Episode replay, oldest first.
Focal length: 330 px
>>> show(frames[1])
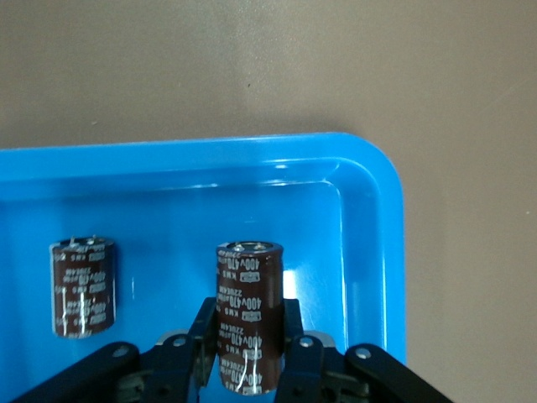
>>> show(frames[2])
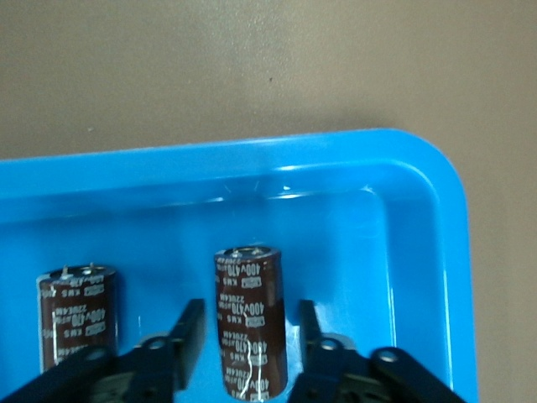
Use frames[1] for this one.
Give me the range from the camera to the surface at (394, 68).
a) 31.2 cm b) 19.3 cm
b
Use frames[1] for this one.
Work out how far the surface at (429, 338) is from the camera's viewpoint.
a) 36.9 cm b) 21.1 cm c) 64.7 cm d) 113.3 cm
b
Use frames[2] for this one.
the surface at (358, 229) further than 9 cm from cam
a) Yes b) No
a
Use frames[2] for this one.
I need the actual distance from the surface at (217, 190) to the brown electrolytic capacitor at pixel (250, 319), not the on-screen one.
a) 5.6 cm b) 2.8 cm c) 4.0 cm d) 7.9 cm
a
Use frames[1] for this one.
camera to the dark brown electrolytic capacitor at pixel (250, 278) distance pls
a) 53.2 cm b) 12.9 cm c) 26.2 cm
b
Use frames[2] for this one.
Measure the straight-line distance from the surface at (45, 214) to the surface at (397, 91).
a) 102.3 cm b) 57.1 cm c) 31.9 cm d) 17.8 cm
d
